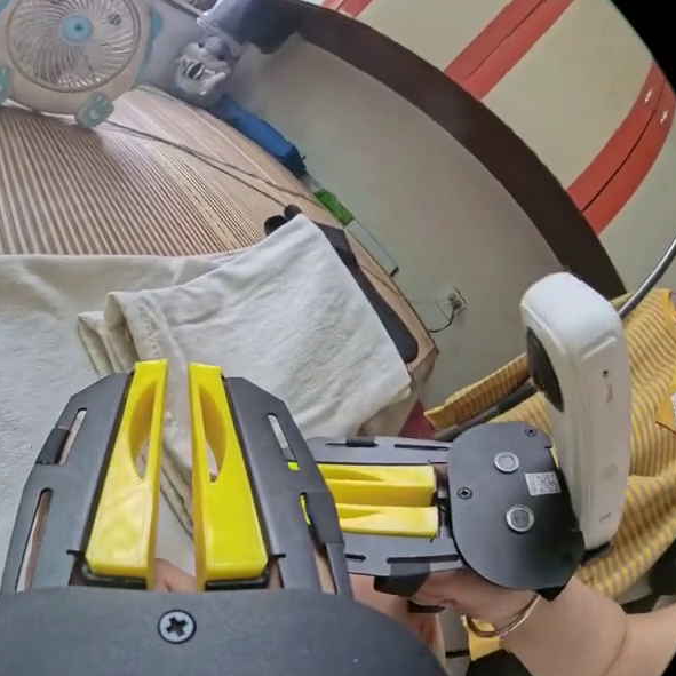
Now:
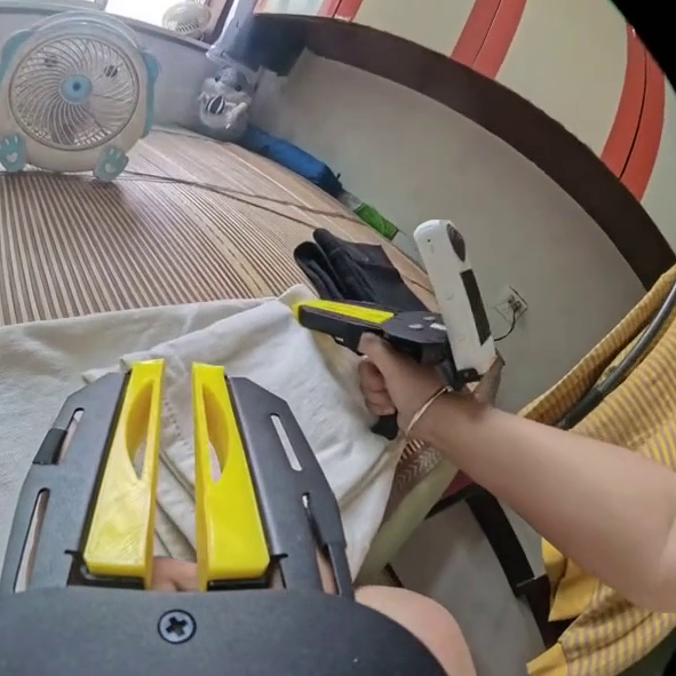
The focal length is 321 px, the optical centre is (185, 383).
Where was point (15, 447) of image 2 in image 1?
[16, 384]
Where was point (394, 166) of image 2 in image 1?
[360, 158]
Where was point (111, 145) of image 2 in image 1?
[99, 92]
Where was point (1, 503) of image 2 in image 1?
[5, 444]
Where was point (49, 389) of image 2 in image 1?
[47, 326]
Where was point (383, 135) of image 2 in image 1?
[355, 128]
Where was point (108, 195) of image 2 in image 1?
[89, 141]
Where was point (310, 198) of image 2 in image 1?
[275, 175]
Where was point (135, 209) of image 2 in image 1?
[116, 159]
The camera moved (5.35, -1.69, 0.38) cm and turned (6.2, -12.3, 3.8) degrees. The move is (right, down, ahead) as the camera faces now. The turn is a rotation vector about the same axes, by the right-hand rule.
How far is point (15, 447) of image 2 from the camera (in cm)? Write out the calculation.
In image 1: (16, 384)
Lens distortion: too large to triangulate
Depth: about 20.1 cm
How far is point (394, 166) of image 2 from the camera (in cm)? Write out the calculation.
In image 1: (360, 158)
Lens distortion: too large to triangulate
Depth: about 112.6 cm
